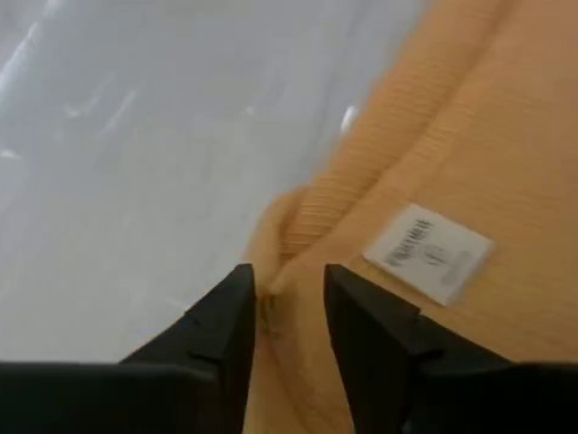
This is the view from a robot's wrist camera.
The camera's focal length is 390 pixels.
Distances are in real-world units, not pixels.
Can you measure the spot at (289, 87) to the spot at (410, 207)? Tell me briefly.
Roughly 8.6 cm.
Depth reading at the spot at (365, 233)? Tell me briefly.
Approximately 14.6 cm.
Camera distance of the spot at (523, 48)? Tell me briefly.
Close to 16.9 cm.
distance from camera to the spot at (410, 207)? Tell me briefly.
Around 14.6 cm.
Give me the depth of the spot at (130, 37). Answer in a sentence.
Its depth is about 20.6 cm.
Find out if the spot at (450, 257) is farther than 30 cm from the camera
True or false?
False.
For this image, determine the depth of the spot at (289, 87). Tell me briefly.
Looks like 19.0 cm.
